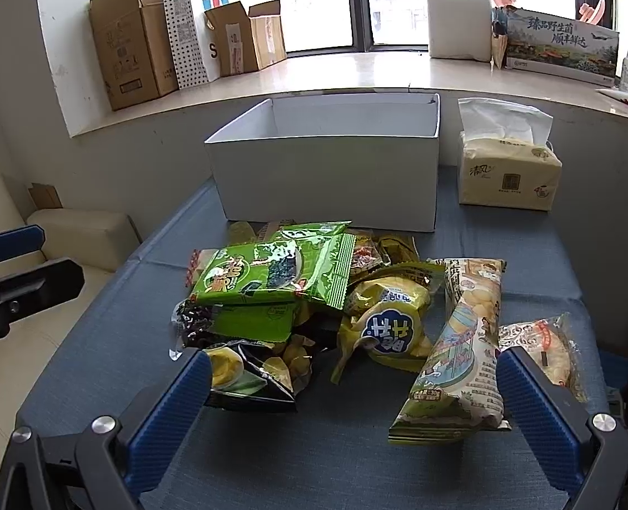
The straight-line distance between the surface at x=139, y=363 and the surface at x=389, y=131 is 0.482 m.
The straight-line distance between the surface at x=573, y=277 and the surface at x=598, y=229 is 0.331 m.
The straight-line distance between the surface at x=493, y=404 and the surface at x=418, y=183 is 0.252 m.
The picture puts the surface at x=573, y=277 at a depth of 0.294 m.
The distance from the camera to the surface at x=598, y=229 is 0.487 m.
